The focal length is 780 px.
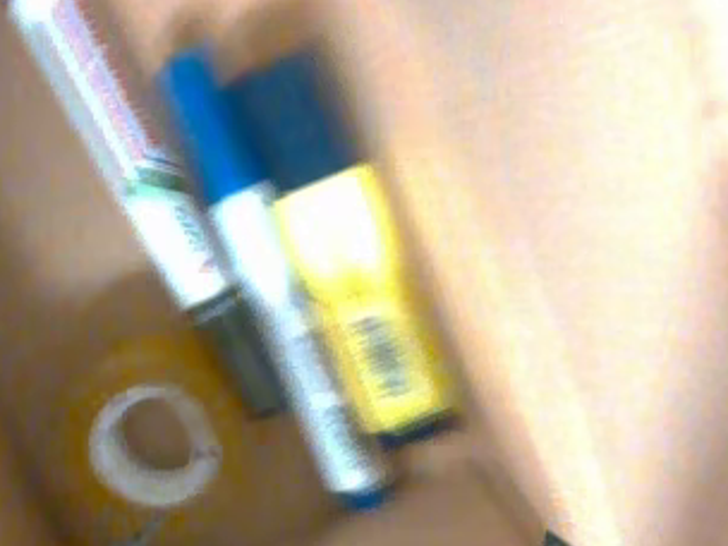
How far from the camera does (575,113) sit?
0.516 ft

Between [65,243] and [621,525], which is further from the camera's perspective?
[65,243]

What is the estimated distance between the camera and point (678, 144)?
193 millimetres

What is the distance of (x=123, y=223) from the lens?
8.65 inches

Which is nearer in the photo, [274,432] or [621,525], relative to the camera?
[621,525]

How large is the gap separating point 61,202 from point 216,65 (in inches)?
2.28

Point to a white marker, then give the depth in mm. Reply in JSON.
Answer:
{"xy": [108, 135], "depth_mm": 211}

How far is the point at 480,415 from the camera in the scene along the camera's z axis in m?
0.240

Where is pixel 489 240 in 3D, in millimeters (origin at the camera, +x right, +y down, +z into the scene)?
(21, -5, 131)

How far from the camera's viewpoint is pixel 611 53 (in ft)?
0.562

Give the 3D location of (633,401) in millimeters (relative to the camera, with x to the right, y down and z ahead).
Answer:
(56, 27, 162)

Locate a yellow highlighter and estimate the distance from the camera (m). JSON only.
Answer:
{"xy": [362, 300], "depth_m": 0.218}

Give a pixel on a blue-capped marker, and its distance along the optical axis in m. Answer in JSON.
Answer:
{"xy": [250, 231], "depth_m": 0.212}

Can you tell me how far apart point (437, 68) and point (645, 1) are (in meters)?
0.087

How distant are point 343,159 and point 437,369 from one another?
6.8 centimetres

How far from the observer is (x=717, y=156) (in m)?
0.212

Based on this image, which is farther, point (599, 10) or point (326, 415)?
point (326, 415)

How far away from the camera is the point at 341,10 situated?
8.47 inches

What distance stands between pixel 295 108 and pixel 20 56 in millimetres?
76

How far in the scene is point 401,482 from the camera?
247mm
